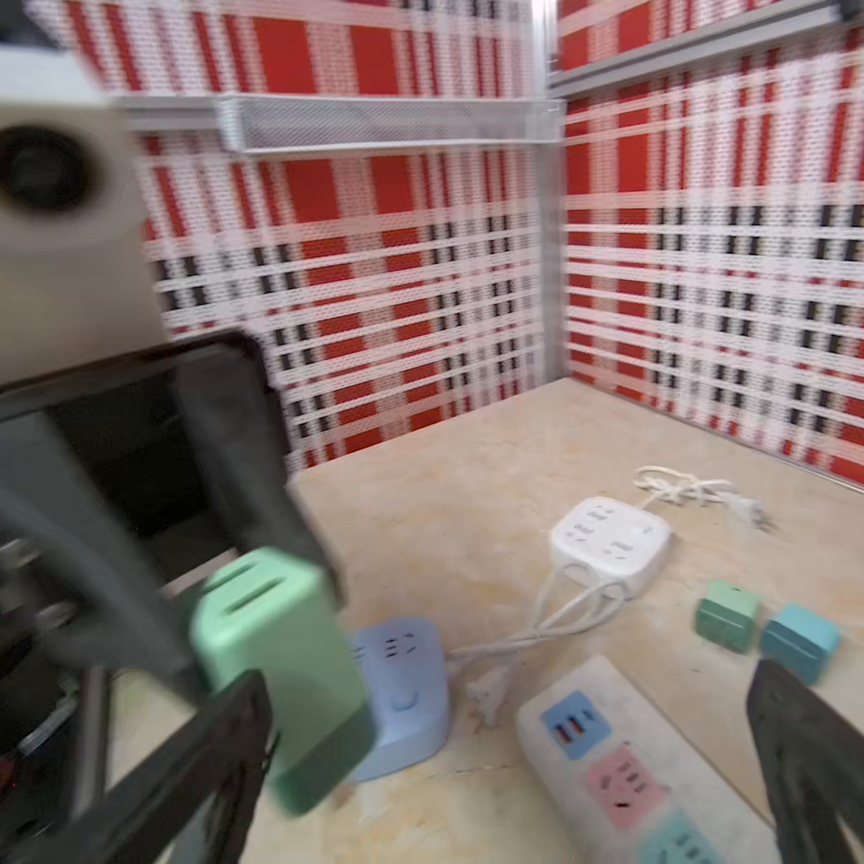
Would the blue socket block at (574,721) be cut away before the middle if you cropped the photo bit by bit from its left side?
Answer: No
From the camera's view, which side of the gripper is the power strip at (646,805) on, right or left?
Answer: Right
